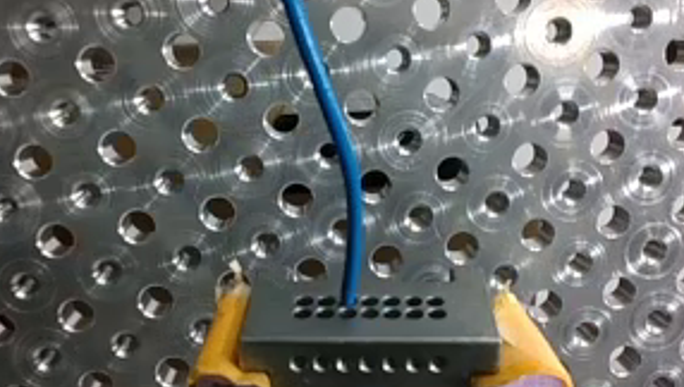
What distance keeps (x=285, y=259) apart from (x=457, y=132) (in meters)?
0.054

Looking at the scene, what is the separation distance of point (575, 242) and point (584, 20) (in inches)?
2.22

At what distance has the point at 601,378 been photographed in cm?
19.6

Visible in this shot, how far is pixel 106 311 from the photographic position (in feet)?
0.606

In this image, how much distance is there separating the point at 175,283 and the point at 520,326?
9.3 cm

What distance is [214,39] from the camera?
172 millimetres

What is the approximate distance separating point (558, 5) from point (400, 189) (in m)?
0.059

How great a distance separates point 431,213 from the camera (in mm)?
185

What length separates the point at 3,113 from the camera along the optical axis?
0.173 metres

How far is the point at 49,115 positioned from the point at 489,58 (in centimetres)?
10.6

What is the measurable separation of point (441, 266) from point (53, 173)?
0.325 feet

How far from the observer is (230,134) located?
17.7 centimetres

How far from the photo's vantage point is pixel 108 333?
18.6cm

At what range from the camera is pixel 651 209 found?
18.7 centimetres

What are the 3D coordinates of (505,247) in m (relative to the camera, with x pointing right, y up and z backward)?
(0.043, -0.014, -0.187)

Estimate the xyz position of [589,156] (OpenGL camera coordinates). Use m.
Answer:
(0.063, 0.009, -0.183)

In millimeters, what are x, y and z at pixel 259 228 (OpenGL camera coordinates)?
(-21, -9, -182)

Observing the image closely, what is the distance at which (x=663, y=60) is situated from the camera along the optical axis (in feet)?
0.587
